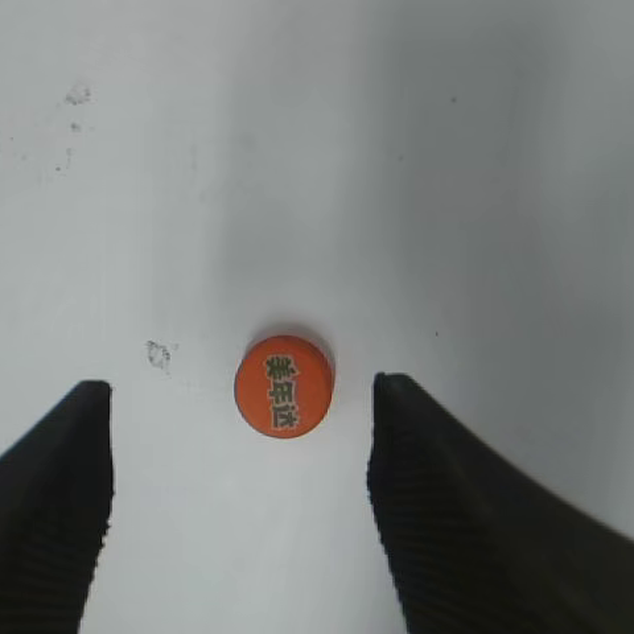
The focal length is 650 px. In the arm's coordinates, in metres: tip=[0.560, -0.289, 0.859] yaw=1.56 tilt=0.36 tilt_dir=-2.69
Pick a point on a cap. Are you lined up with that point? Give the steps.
Cap: pixel (281, 383)
Going straight down, the gripper lands at: (275, 359)
Offset right in the image ≈ 0.002 m
Offset up in the image ≈ -0.006 m
Image right, in the arm's axes = (cos(yaw), sin(yaw)) = (cos(1.56), sin(1.56)) = (0.011, 1.000)
Image up, in the arm's axes = (-sin(yaw), cos(yaw)) = (-1.000, 0.011)
Move = offset right × image right + offset up × image up = 0.002 × (0.011, 1.000) + (-0.006) × (-1.000, 0.011) = (0.006, 0.002) m
Goal = tip + move = (0.560, -0.289) + (0.006, 0.002) = (0.566, -0.287) m
Length of the move = √(0.006² + 0.002²) = 0.006 m
Lined up (within 0.02 m)? 0.006 < 0.02, so yes
